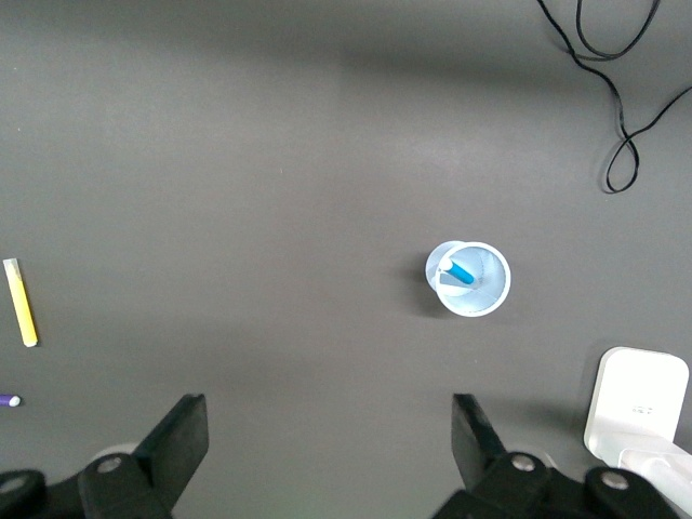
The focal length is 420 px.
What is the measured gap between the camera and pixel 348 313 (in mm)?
603

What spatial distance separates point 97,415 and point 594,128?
2.729 ft

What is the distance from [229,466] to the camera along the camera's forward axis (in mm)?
638

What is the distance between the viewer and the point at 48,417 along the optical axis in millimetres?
636

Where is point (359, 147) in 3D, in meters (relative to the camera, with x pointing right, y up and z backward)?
(0.015, 0.156, -0.575)

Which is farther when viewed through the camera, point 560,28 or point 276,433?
point 276,433

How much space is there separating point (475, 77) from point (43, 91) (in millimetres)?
596

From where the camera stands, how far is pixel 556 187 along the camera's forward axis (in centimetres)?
57.4

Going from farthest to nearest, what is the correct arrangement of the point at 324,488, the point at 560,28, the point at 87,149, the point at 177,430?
1. the point at 324,488
2. the point at 87,149
3. the point at 560,28
4. the point at 177,430

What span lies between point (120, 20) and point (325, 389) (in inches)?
23.24

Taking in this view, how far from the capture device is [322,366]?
61.4cm

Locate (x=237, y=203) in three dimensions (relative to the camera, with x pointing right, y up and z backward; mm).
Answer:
(-157, 81, -589)

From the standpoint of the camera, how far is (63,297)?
614 mm

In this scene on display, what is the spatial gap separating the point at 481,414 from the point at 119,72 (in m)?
0.65

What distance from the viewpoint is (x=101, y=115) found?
0.58m

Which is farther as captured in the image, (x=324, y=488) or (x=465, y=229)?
(x=324, y=488)

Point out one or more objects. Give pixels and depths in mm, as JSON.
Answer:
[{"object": "blue marker", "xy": [458, 271], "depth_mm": 521}]

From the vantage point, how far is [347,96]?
56.7 centimetres
